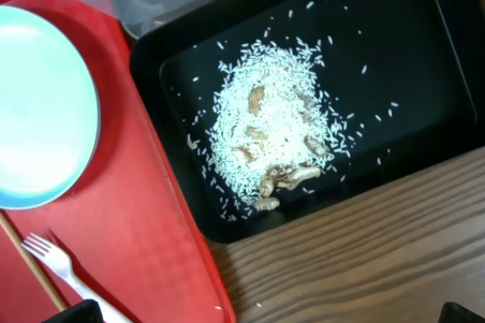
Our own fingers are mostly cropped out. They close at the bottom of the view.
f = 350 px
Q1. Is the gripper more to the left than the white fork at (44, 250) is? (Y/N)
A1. N

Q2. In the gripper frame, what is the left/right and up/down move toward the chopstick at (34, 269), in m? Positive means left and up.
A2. (0.246, -0.154)

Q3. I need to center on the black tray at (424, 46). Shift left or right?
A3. right

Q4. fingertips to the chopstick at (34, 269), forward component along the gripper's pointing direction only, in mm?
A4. 219

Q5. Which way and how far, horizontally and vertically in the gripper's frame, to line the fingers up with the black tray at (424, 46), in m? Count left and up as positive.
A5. (-0.130, 0.060)

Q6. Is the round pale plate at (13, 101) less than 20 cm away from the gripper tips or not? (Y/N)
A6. N

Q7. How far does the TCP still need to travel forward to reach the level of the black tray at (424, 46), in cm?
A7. 24.7

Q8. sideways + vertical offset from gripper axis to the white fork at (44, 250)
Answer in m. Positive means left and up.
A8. (0.233, -0.133)

